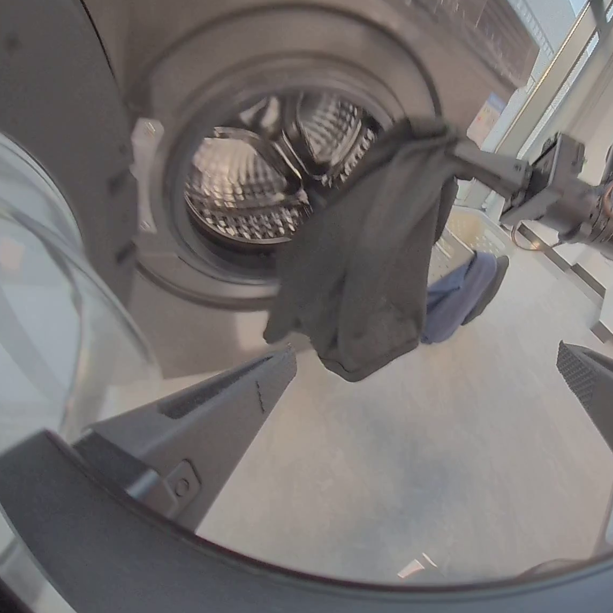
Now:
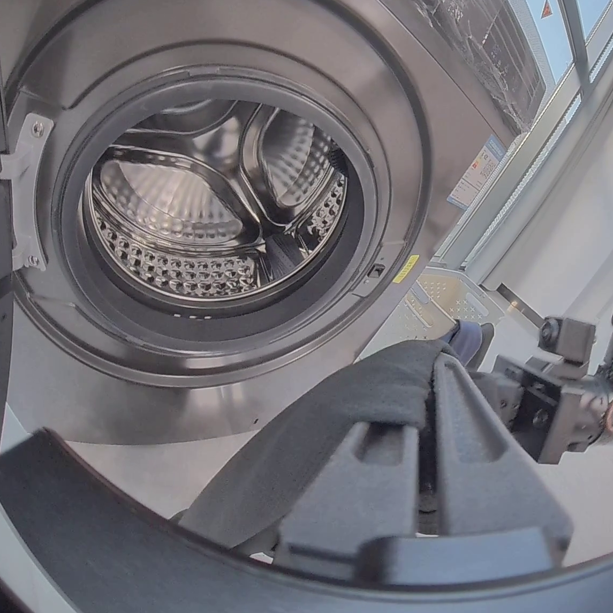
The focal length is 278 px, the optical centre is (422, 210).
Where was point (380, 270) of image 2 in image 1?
hidden
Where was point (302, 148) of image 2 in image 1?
[331, 111]
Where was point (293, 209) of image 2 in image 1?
[328, 163]
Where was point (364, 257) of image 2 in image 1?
hidden
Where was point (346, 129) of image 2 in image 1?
[375, 104]
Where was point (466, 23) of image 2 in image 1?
[461, 12]
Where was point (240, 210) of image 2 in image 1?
[283, 168]
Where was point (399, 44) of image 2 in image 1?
[409, 37]
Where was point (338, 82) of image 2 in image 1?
[366, 70]
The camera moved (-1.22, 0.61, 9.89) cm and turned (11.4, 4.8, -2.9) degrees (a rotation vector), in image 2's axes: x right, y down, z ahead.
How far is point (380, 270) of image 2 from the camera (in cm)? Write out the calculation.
Match in image 1: hidden, so can't triangulate
Estimated depth ≈ 39.8 cm
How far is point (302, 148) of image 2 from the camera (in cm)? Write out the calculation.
Match in image 1: (331, 111)
Lens distortion: too large to triangulate
Estimated depth ≈ 54.0 cm
